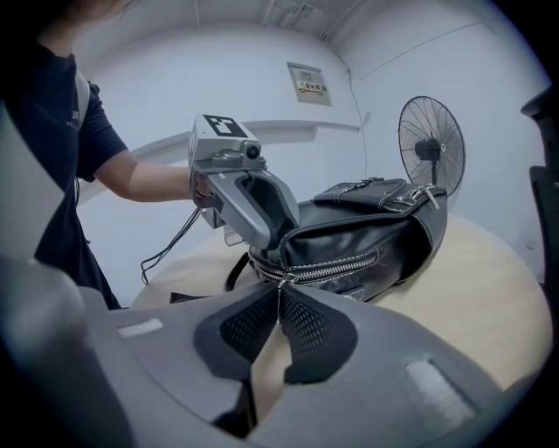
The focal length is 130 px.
Question: what is distance of the surface at (x=265, y=202) to the camera
Measure in millimeters. A rough figure will do. Answer in a sentence.
Answer: Measured from the camera, the surface at (x=265, y=202) is 171 mm away.

Question: Next: the surface at (x=370, y=114) or the surface at (x=230, y=137), which is closer to the camera? Answer in a sentence.
Answer: When the surface at (x=370, y=114) and the surface at (x=230, y=137) are compared by distance to the camera, the closer is the surface at (x=230, y=137).

Question: From this vantage point, how far off is the surface at (x=376, y=136)? Measure in millimeters. A rough figure will do. Answer in a sentence.
Answer: The estimated depth of the surface at (x=376, y=136) from the camera is 1086 mm.

Question: How far does the camera sit from the surface at (x=177, y=251)? Measure in millimeters. A rough figure will do. Answer in a sentence.
Answer: From the viewpoint of this photo, the surface at (x=177, y=251) is 919 mm away.

